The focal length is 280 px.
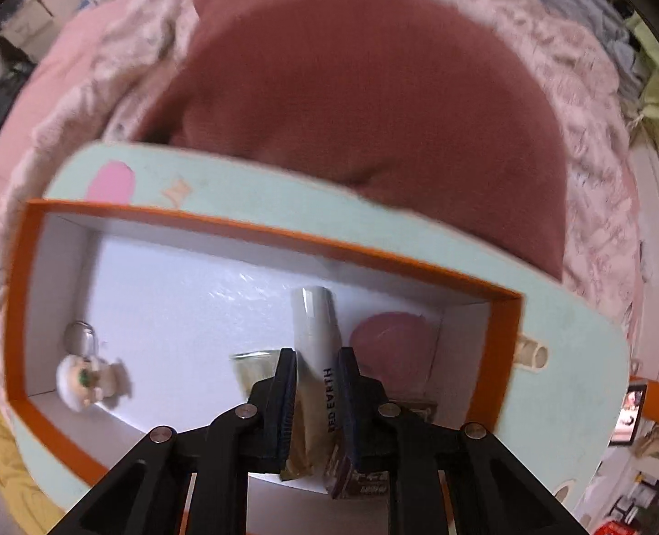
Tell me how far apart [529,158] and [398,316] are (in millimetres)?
123

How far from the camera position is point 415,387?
0.147 m

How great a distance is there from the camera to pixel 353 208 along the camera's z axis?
146 mm

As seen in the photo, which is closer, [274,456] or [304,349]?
[274,456]

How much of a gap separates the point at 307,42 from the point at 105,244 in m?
0.185

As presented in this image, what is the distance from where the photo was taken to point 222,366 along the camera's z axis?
14.9cm

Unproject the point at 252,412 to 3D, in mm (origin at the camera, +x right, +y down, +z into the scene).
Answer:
(-22, 43, 72)

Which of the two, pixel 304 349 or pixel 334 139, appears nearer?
pixel 304 349

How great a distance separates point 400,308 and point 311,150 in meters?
0.100

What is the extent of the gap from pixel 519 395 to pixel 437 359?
0.079 m

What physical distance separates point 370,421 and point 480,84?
17.5 cm

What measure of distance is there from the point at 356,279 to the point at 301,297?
0.115 feet

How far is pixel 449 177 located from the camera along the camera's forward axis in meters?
0.133

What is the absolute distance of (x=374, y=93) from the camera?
0.126 metres

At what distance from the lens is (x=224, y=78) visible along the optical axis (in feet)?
0.446

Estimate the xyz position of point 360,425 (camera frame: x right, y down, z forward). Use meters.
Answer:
(0.010, 0.046, 0.072)

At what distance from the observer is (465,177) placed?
13.1 cm

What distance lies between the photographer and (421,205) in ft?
0.463

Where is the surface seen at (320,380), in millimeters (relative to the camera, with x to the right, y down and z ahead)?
(-3, 47, 109)

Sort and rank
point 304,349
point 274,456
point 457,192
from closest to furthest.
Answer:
point 274,456, point 304,349, point 457,192

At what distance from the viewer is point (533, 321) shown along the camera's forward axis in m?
0.153

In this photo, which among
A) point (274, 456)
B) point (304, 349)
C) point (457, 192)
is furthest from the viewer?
point (457, 192)
